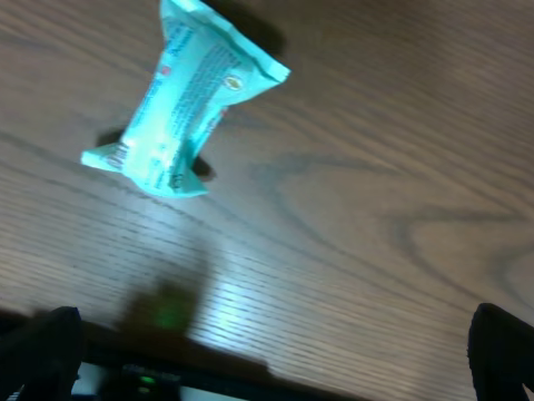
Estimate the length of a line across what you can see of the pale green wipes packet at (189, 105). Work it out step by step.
True span: about 11.0 cm
Endpoints: (146, 191), (231, 24)
Span in pixels = sqrt((231 - 146)^2 + (191 - 24)^2) = 187 px
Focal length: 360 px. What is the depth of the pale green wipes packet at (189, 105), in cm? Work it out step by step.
Distance = focal length * true span / span in pixels = 360 * 11.0 / 187 = 21.2 cm
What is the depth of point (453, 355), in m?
0.316
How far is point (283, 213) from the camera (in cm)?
26.8
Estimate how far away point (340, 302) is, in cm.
29.3
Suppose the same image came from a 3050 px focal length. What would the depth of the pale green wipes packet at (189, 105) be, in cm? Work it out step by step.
Distance = focal length * true span / span in pixels = 3050 * 11.0 / 187 = 179.4 cm
